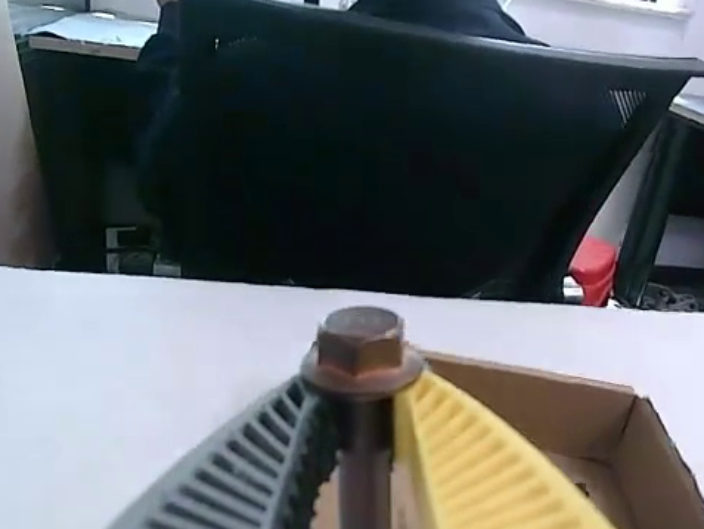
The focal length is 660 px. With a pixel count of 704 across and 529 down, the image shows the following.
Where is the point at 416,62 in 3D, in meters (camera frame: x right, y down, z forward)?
(0.049, -0.153, 0.501)

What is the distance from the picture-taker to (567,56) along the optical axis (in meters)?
0.517

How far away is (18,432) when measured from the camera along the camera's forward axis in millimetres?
299

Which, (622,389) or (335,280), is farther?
(335,280)

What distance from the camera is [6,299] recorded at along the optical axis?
15.75 inches

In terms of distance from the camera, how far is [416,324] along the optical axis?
0.432 meters

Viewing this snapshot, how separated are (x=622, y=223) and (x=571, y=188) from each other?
1386 millimetres

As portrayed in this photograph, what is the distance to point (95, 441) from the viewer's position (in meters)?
0.300

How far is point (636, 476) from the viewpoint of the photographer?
289 mm

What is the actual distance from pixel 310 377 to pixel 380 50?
419 millimetres

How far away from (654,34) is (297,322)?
1.809 meters

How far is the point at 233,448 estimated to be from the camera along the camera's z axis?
0.330 ft

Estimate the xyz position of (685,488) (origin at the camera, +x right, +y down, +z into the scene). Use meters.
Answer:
(0.129, 0.086, 0.255)

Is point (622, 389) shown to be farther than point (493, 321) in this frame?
No

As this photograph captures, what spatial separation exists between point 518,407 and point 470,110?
0.287 meters

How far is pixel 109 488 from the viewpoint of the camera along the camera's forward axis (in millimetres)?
275

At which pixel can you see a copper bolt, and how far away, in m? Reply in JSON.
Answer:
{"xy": [363, 352], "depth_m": 0.111}

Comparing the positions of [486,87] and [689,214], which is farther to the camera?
[689,214]
